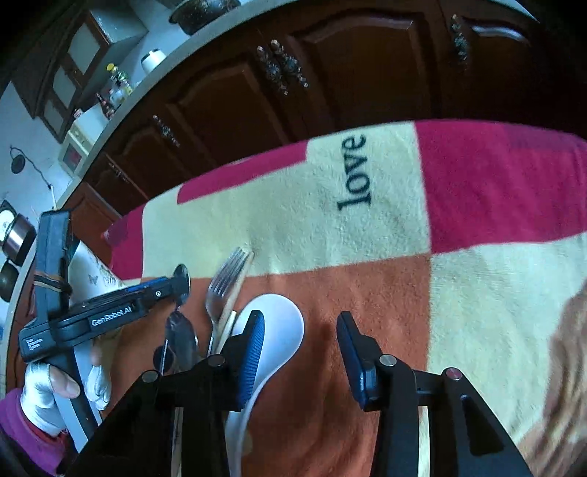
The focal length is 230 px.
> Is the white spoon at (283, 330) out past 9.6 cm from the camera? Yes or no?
Yes
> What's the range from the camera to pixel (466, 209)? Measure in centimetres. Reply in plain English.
11.3 cm.
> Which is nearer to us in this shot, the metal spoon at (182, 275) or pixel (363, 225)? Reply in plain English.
Pixel (363, 225) is in front.
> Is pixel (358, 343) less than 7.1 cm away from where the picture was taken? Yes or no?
No
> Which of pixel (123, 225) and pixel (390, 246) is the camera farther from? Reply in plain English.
Farther: pixel (123, 225)
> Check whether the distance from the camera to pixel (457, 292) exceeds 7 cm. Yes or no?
Yes
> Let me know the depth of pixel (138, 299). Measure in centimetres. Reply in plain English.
It's roughly 13.7 cm from the lens.
